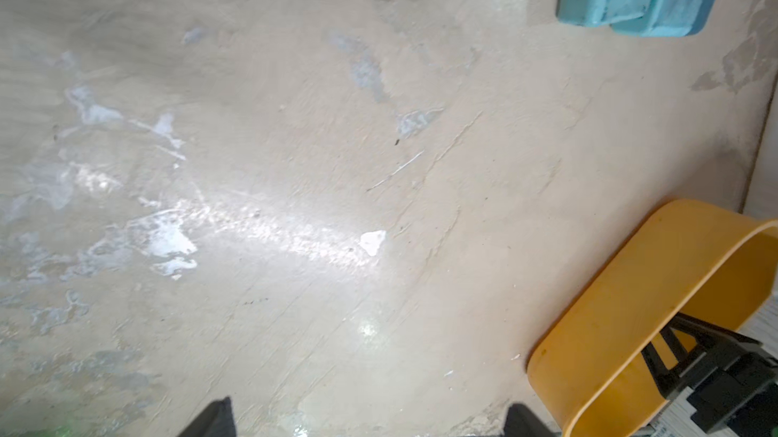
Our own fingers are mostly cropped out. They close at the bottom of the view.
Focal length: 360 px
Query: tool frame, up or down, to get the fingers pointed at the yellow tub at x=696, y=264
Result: Go down.
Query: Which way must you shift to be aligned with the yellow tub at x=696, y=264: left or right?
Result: My answer: right.
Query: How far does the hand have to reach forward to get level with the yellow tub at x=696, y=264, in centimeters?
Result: Roughly 17.2cm ahead of the tips.
